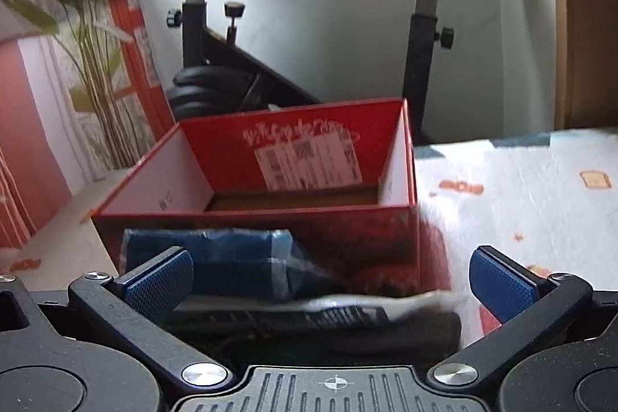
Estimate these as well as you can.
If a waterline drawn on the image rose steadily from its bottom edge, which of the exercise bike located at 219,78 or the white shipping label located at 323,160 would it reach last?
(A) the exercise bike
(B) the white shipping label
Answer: (A) the exercise bike
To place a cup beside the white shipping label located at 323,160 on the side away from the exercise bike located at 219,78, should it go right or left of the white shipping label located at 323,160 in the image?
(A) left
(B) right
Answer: (B) right
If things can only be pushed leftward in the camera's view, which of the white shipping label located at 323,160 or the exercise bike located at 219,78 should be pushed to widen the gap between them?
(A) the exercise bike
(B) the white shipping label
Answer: (A) the exercise bike
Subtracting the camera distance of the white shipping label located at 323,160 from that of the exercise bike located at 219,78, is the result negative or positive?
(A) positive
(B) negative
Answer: (A) positive
